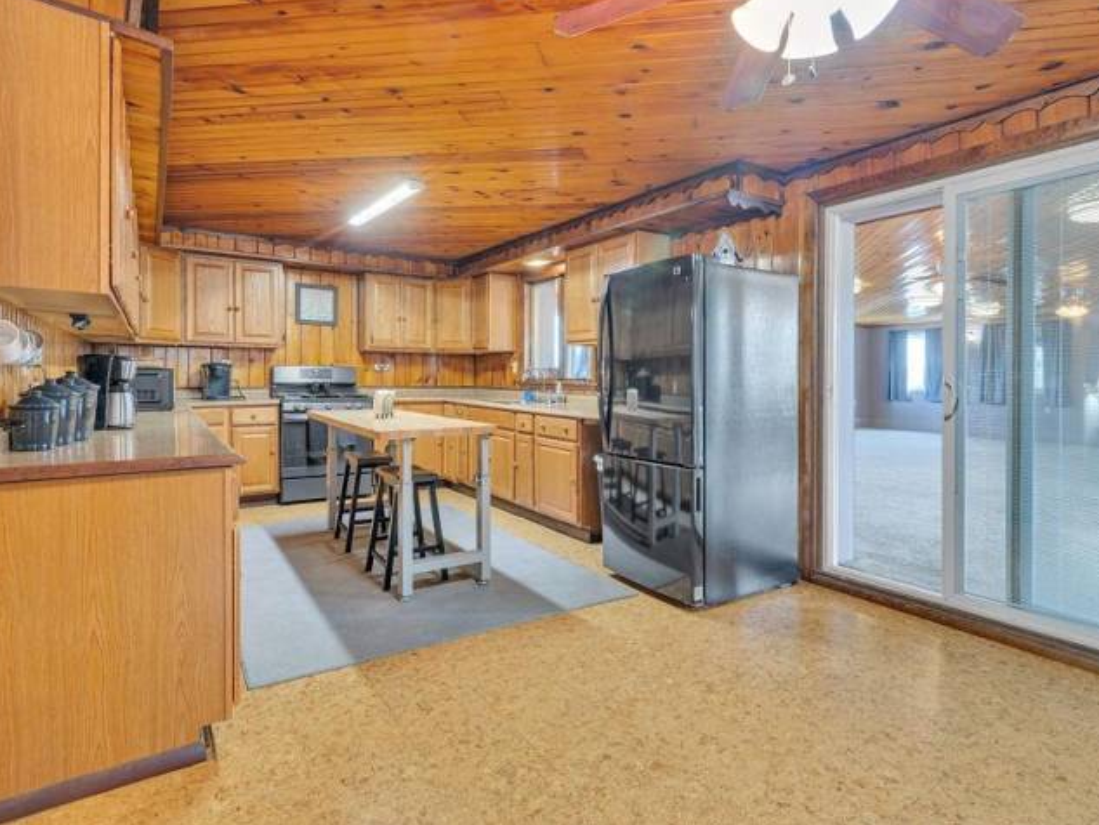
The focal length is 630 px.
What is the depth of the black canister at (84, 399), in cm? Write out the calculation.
Edge pixels: (72, 371), (87, 439)
Real size ≈ 24.9 cm
Size in pixels = √((87 − 72)² + (439 − 371)²) = 70 px
Distance = focal length × real size ÷ size in pixels = 630 × 24.9 ÷ 70 = 224.1 cm
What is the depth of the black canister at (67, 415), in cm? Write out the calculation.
Edge pixels: (59, 378), (59, 446)
Real size ≈ 21.8 cm
Size in pixels = 446 − 378 = 68 px
Distance = focal length × real size ÷ size in pixels = 630 × 21.8 ÷ 68 = 202.0 cm
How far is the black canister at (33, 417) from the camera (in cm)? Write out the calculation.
Edge pixels: (32, 389), (32, 452)
Real size ≈ 18.4 cm
Size in pixels = 452 − 389 = 63 px
Distance = focal length × real size ÷ size in pixels = 630 × 18.4 ÷ 63 = 184.0 cm
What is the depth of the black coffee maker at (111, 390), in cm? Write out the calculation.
Edge pixels: (107, 352), (107, 428)
Real size ≈ 33.1 cm
Size in pixels = 428 − 352 = 76 px
Distance = focal length × real size ÷ size in pixels = 630 × 33.1 ÷ 76 = 274.4 cm
